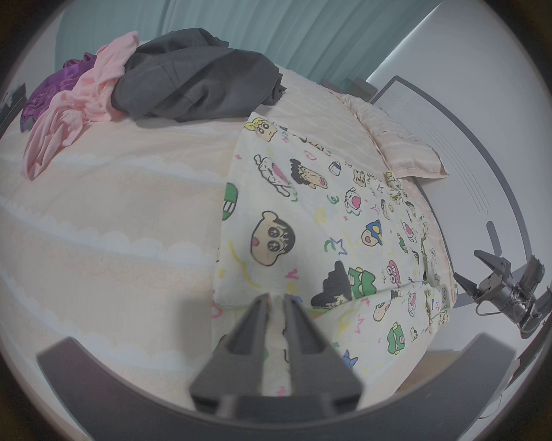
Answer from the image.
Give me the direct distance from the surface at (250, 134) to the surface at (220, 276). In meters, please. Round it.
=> As the crow flies, the surface at (250, 134) to the surface at (220, 276) is 0.17 meters.
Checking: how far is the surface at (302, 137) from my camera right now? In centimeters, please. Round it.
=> The surface at (302, 137) sits 23 centimeters from the camera.
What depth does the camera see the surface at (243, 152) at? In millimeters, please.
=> The surface at (243, 152) has a depth from the camera of 157 millimeters.
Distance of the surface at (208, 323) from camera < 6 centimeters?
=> no
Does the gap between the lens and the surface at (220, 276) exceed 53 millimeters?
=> yes
